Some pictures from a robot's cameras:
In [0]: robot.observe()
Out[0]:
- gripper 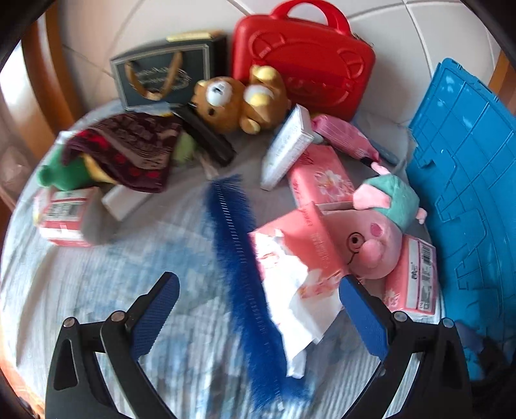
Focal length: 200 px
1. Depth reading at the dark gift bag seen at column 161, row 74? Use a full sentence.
The depth of the dark gift bag seen at column 161, row 74 is 30.8 centimetres.
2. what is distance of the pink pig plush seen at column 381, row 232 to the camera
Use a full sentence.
From the viewpoint of this photo, the pink pig plush seen at column 381, row 232 is 18.9 centimetres away.
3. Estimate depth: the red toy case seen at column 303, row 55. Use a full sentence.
From where the picture was taken, the red toy case seen at column 303, row 55 is about 26.6 centimetres away.
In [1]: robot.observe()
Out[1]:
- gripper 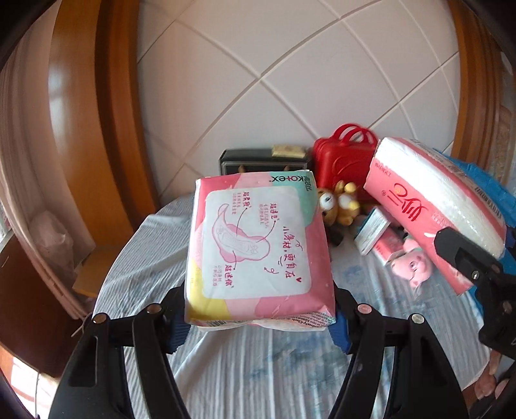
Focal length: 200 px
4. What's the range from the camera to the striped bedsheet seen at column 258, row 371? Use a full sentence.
The estimated depth of the striped bedsheet seen at column 258, row 371 from the camera is 23.0 centimetres.
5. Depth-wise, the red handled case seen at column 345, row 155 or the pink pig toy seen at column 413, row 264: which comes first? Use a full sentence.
In the comparison between the red handled case seen at column 345, row 155 and the pink pig toy seen at column 413, row 264, the closer to the camera is the pink pig toy.
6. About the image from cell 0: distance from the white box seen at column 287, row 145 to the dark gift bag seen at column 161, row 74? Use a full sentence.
The segment joining the white box seen at column 287, row 145 and the dark gift bag seen at column 161, row 74 has a length of 33.6 centimetres.
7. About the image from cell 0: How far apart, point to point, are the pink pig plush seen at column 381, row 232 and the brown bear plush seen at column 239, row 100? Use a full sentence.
Measured in 3D, the distance from the pink pig plush seen at column 381, row 232 to the brown bear plush seen at column 239, row 100 is 28.1 centimetres.
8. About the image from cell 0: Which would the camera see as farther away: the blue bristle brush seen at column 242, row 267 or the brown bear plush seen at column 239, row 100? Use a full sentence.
From the camera's viewpoint, the farther of the blue bristle brush seen at column 242, row 267 and the brown bear plush seen at column 239, row 100 is the brown bear plush.
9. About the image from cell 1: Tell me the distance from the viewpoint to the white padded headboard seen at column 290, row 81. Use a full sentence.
The white padded headboard seen at column 290, row 81 appears at a camera distance of 53.8 centimetres.
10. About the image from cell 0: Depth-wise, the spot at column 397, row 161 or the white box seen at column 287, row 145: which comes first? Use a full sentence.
Of the spot at column 397, row 161 and the white box seen at column 287, row 145, the camera is closer to the white box seen at column 287, row 145.
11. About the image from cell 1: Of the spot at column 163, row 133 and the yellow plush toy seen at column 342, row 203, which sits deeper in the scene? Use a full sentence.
Comparing the spot at column 163, row 133 with the yellow plush toy seen at column 342, row 203, the object at greater depth is the spot at column 163, row 133.
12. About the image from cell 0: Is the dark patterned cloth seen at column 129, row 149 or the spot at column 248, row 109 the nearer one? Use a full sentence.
Between the dark patterned cloth seen at column 129, row 149 and the spot at column 248, row 109, the one more in the foreground is the dark patterned cloth seen at column 129, row 149.
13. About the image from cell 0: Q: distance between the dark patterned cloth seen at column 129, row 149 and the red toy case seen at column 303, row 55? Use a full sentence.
The distance of the dark patterned cloth seen at column 129, row 149 from the red toy case seen at column 303, row 55 is about 33.3 centimetres.
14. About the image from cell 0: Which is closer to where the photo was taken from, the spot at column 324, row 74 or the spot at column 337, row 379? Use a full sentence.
For the spot at column 324, row 74 versus the spot at column 337, row 379, closer to the camera is the spot at column 337, row 379.
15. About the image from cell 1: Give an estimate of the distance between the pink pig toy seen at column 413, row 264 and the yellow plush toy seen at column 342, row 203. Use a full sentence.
The distance from the pink pig toy seen at column 413, row 264 to the yellow plush toy seen at column 342, row 203 is 26.6 centimetres.
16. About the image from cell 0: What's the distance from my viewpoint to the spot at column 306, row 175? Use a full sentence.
The z-distance from the camera to the spot at column 306, row 175 is 23.9 centimetres.
